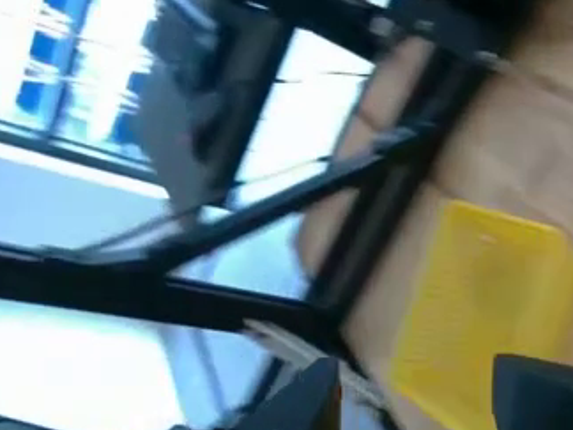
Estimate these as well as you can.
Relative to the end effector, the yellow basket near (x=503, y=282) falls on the right.
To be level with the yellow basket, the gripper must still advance 32.4 cm.
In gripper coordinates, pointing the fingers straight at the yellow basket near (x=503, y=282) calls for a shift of 9.5 cm to the right and 10.2 cm down.
